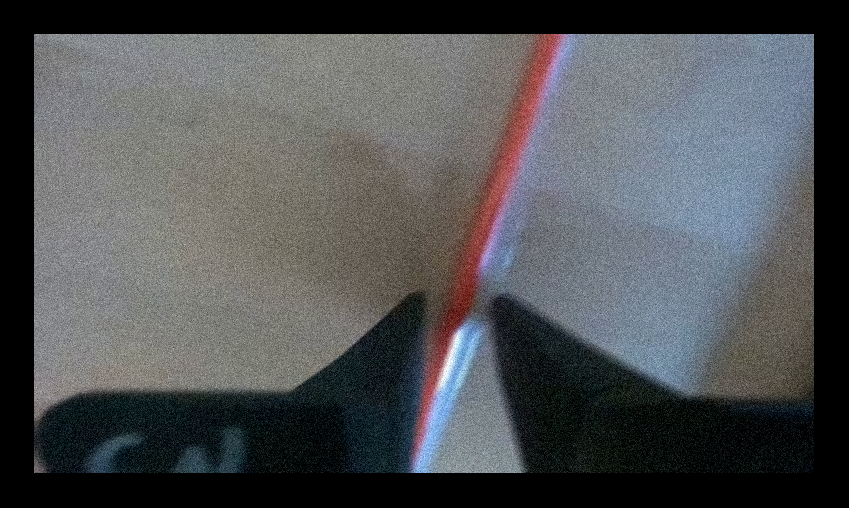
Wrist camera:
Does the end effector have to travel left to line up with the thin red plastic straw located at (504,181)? no
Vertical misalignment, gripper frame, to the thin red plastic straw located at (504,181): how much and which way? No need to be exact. 4 cm up
